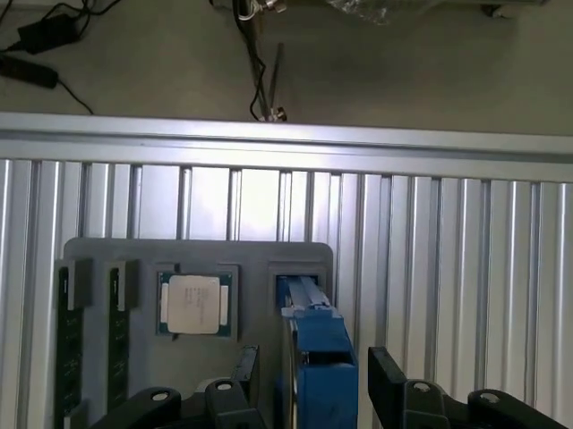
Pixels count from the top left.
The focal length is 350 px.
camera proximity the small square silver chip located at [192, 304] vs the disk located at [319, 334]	disk
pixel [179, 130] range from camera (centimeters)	28
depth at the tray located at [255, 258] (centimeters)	27
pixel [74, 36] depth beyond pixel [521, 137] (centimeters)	83
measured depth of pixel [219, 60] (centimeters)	113
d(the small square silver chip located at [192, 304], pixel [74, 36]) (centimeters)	123
